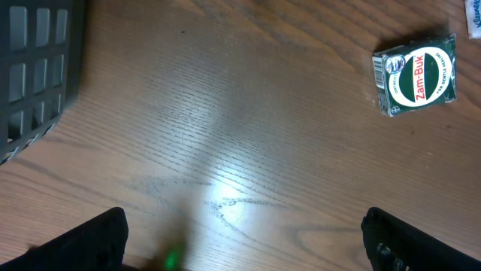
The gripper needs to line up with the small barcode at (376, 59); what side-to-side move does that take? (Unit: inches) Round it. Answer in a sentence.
Centering the tool tip on the small barcode at (376, 59) calls for a sideways translation of 5in right.
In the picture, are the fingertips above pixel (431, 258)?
Yes.
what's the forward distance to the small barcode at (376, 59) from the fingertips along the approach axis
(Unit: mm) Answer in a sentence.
The forward distance from the fingertips along the gripper's pointing direction to the small barcode at (376, 59) is 173mm.
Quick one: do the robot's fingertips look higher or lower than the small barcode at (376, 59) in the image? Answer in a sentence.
In the image, the robot's fingertips appear lower than the small barcode at (376, 59).
